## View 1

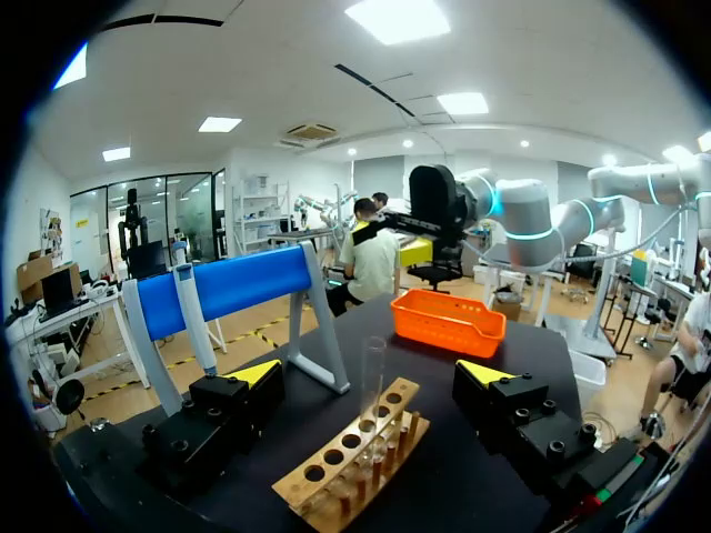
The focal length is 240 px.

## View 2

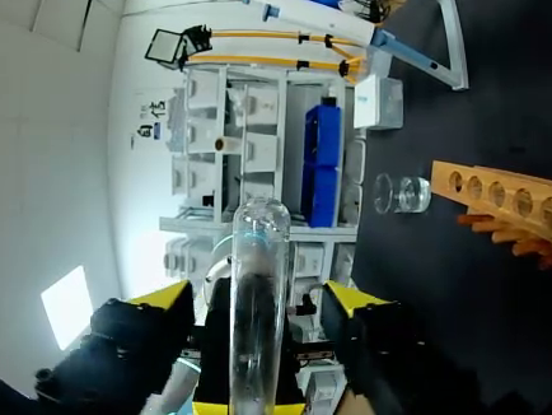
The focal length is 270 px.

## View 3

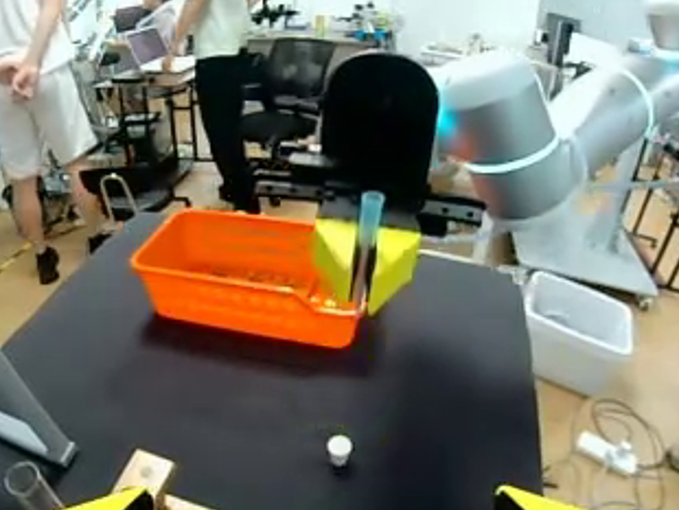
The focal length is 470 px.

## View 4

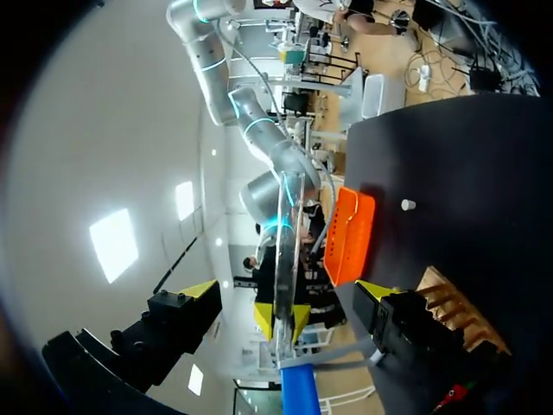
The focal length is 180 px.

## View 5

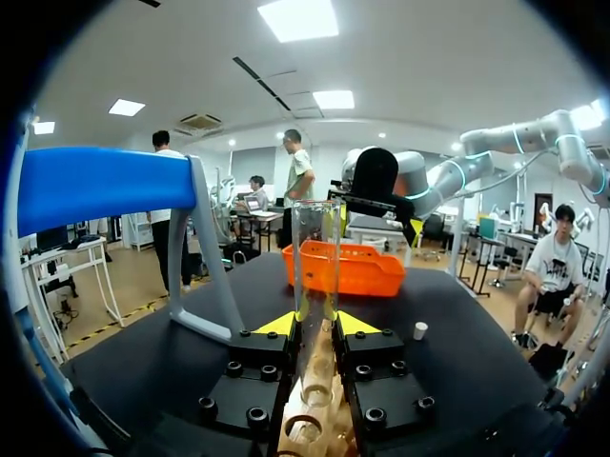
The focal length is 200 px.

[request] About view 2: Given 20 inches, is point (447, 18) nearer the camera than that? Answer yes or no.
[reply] yes
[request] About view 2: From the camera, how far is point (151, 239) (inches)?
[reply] 97.4 inches
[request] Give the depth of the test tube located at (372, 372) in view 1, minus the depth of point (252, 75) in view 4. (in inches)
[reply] -161.2 inches
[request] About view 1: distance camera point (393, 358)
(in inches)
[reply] 20.4 inches
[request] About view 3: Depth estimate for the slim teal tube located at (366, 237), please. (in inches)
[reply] 7.7 inches
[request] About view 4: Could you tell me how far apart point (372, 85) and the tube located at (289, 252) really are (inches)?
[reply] 68.1 inches
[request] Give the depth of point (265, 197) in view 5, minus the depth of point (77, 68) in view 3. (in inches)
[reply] 23.4 inches
